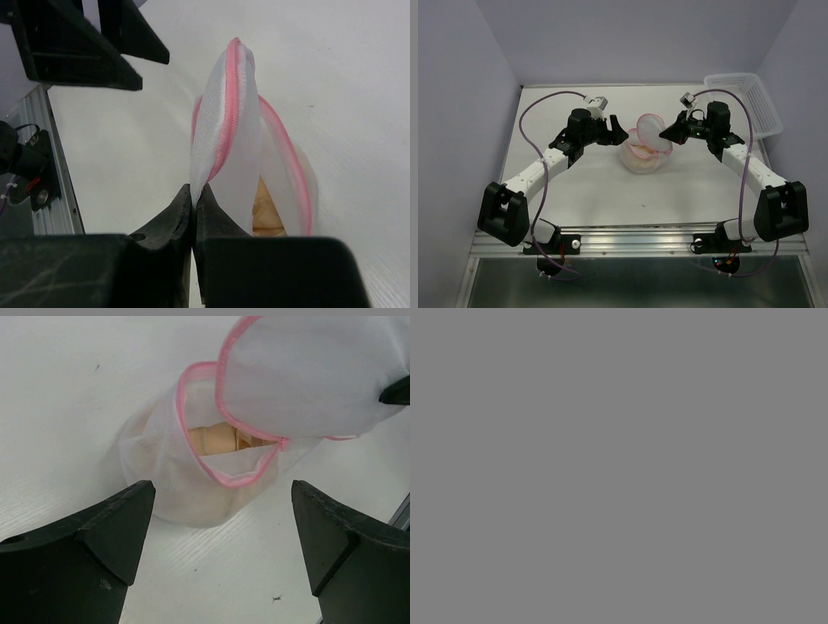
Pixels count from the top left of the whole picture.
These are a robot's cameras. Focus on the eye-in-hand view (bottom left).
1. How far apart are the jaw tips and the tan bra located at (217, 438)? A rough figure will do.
About 5 inches.
